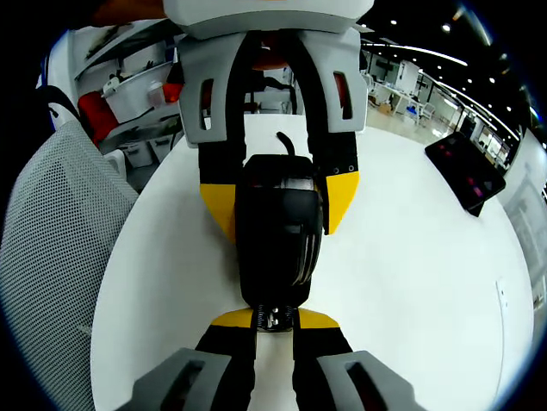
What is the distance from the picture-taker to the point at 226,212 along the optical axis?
10.7 centimetres

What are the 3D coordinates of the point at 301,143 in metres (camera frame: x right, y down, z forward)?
(0.051, -0.113, 0.314)

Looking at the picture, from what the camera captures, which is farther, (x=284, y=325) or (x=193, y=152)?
(x=193, y=152)

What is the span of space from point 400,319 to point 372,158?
0.267m

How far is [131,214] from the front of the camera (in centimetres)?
18.9

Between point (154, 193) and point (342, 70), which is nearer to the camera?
point (342, 70)

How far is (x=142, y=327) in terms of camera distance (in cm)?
10.2

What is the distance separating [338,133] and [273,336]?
14.4 centimetres

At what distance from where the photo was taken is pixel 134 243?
161 mm

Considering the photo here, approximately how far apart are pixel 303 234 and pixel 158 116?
114.9 centimetres

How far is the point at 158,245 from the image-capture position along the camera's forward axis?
161 millimetres

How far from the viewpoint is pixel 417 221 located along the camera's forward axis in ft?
0.628

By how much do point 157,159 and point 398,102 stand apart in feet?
14.310

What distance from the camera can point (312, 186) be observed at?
90 mm

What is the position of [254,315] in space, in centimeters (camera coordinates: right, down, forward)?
(-1.1, 6.1, 8.8)

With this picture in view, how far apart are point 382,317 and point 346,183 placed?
0.122 metres

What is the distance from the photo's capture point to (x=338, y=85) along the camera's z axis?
7.8cm

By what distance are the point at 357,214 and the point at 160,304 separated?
226mm

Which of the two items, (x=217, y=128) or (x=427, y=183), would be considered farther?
(x=427, y=183)

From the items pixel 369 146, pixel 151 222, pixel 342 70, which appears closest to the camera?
pixel 342 70

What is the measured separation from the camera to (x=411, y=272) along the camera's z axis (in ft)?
0.469

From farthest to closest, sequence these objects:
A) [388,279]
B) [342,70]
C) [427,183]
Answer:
[427,183], [388,279], [342,70]

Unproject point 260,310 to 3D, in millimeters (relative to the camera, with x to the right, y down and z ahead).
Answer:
(-9, 70, 107)
